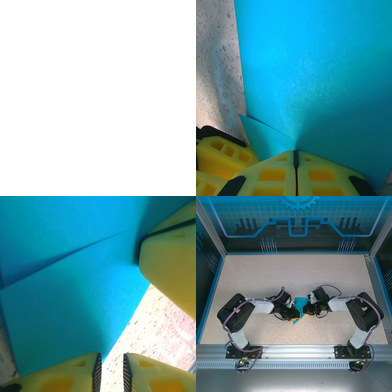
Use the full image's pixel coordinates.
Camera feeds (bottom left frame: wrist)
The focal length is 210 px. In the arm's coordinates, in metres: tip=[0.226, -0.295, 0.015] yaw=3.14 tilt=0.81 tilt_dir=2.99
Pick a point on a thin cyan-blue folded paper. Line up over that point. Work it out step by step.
Thin cyan-blue folded paper: pixel (71, 226)
Where the gripper would land: (101, 354)
Error right in the picture ≈ -0.009 m
Error up in the picture ≈ 0.062 m
Picture right, in the arm's axes = (cos(yaw), sin(yaw)) = (cos(3.14), sin(3.14)) = (-1.000, 0.002)
Picture up, in the arm's axes = (-sin(yaw), cos(yaw)) = (-0.002, -1.000)
Move = error right * picture right + error up * picture up = -0.009 * (-1.000, 0.002) + 0.062 * (-0.002, -1.000) = (0.009, -0.062) m
Goal = tip + move = (0.226, -0.295) + (0.009, -0.062) = (0.235, -0.357) m
Distance to move = sqrt(0.009^2 + (-0.062)^2) = 0.063 m
Lined up before the move (within 0.02 m)? 0.063 >= 0.02, so no
